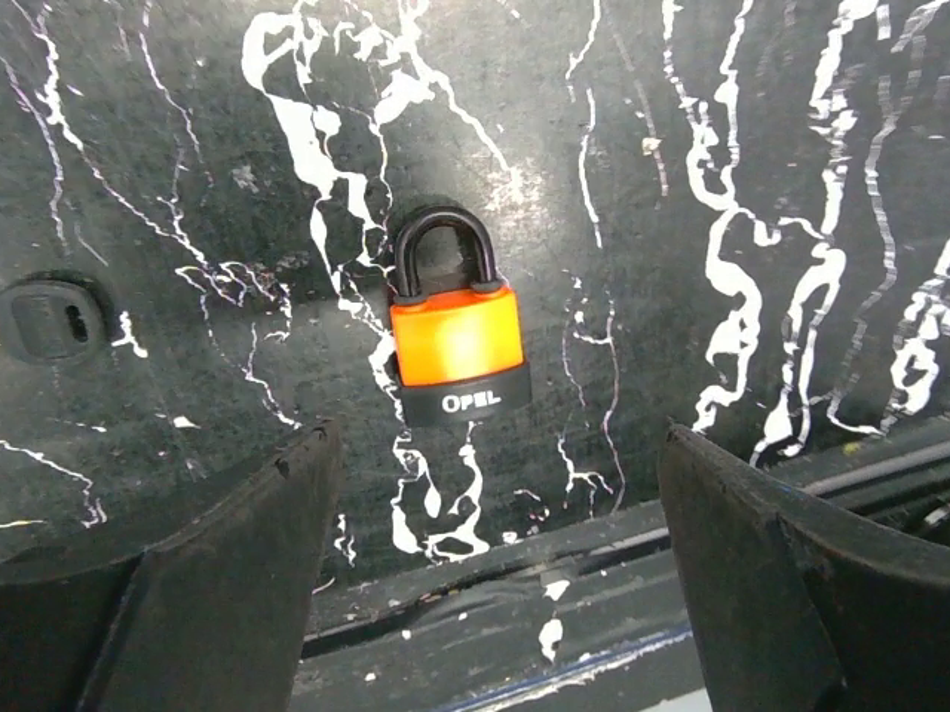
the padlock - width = 41 millimeters
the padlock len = 71 millimeters
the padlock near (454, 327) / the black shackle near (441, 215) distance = 36 millimeters
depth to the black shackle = 206 millimeters
